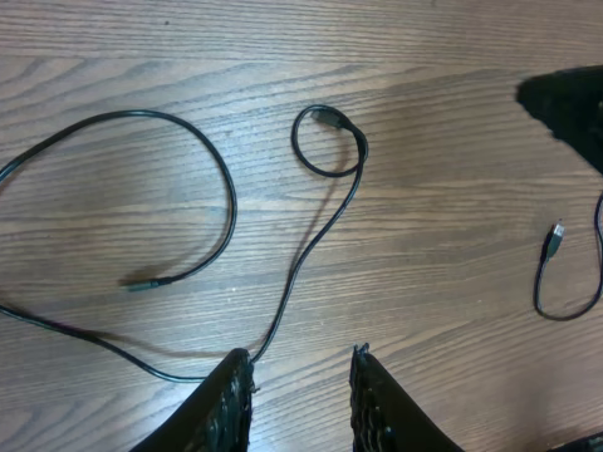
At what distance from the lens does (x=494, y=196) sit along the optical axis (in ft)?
1.51

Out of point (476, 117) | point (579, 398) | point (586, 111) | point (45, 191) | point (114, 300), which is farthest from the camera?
point (579, 398)

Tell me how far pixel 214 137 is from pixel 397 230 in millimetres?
207

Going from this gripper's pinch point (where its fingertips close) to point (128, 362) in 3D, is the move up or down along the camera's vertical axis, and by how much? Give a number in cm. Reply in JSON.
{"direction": "down", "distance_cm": 8.6}

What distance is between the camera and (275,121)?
375 mm

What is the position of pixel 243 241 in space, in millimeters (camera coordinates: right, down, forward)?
(-54, 14, 379)

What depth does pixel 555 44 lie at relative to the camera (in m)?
0.46

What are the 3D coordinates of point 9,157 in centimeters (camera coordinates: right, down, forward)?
(-22.5, -5.3, 31.5)

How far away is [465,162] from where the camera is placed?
1.457ft

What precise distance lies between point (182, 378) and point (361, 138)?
0.28m

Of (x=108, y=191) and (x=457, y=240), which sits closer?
(x=108, y=191)

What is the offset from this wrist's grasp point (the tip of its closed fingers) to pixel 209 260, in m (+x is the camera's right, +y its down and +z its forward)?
(-0.083, -0.003, 0.273)

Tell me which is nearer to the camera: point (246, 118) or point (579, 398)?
point (246, 118)

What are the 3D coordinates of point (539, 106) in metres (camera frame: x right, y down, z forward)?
(0.130, -0.065, 0.219)

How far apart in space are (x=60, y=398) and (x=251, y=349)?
166 millimetres

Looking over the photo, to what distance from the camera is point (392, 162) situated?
0.42 meters

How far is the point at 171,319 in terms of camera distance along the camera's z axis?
1.203ft

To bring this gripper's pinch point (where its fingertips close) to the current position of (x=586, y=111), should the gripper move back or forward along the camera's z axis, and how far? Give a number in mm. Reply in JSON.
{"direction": "forward", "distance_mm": 118}

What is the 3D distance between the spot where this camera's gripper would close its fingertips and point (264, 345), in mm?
313

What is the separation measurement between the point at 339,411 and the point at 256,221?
0.22 m

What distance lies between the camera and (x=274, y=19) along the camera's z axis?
0.36 meters

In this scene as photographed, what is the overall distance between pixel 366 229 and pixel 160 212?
0.20 meters

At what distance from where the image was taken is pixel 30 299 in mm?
331

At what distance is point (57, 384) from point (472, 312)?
0.43 meters

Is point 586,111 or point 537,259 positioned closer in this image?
point 586,111

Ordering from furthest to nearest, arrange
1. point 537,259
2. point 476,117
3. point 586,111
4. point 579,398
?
point 579,398 > point 537,259 > point 476,117 > point 586,111

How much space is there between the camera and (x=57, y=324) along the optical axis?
33.9cm
